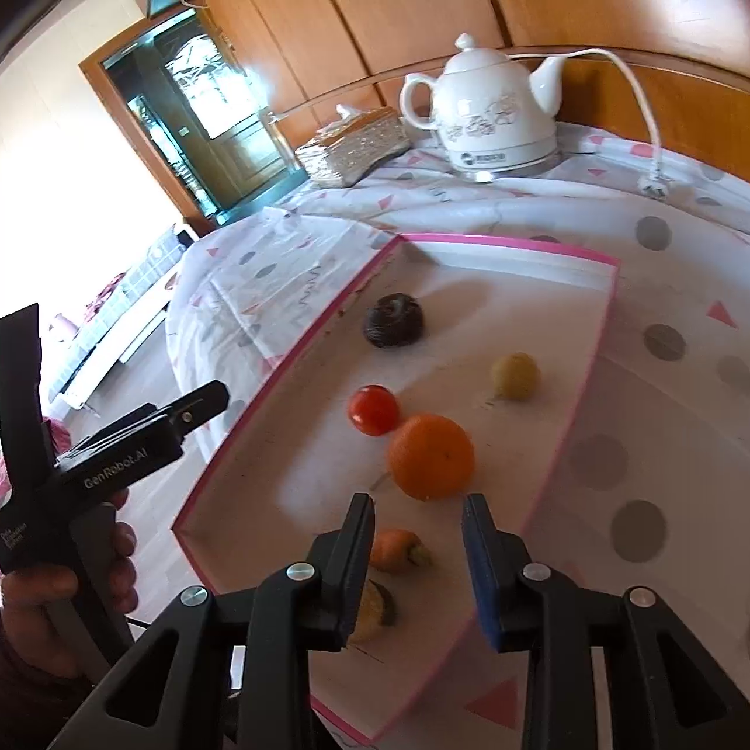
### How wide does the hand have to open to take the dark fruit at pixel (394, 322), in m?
Something like 0.039 metres.

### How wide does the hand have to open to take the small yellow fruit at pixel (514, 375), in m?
Something like 0.026 metres.

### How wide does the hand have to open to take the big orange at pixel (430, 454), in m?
Something like 0.039 metres.

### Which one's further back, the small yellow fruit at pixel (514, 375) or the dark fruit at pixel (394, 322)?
It's the dark fruit.

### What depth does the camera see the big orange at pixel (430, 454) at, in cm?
Roughly 15.4 centimetres.

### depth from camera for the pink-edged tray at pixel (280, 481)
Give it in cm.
Roughly 21.4 centimetres from the viewpoint.

